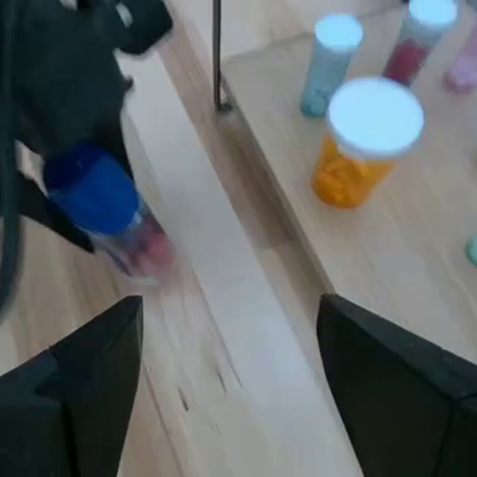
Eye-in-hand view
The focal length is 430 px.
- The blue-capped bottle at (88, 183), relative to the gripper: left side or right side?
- left
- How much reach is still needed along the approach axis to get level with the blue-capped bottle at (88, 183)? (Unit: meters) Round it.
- 0.12 m
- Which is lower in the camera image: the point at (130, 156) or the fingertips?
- the fingertips
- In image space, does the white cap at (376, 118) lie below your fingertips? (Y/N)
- N
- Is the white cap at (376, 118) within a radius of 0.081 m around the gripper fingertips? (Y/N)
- N
